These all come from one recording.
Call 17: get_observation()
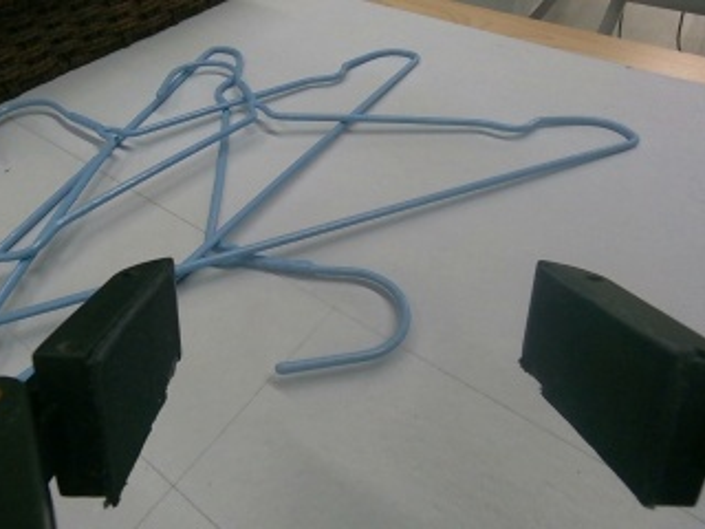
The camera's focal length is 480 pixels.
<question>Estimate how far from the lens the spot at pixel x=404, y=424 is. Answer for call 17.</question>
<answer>Roughly 175 mm.</answer>
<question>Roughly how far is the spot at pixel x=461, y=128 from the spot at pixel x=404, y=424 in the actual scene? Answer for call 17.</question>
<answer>Roughly 195 mm.</answer>
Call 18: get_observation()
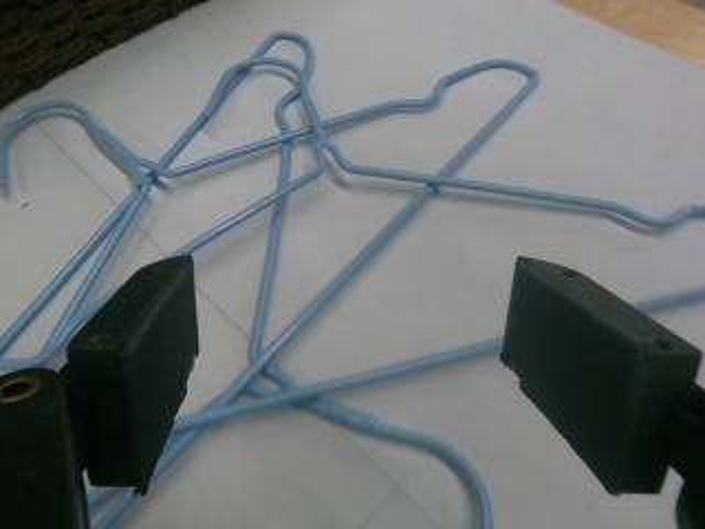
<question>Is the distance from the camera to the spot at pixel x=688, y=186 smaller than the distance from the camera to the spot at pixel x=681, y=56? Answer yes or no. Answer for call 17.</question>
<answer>Yes.</answer>
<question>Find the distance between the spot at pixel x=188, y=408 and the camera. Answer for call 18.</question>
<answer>Roughly 179 mm.</answer>
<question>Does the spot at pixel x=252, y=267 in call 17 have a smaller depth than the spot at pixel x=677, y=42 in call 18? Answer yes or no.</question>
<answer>Yes.</answer>
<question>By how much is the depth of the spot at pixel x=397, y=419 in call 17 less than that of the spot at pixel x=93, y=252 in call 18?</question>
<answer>36 mm.</answer>
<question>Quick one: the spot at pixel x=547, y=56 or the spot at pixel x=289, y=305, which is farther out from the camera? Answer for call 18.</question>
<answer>The spot at pixel x=547, y=56.</answer>
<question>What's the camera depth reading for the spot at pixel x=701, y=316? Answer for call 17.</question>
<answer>Roughly 214 mm.</answer>
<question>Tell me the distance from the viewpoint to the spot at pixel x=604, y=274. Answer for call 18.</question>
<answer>Roughly 221 mm.</answer>
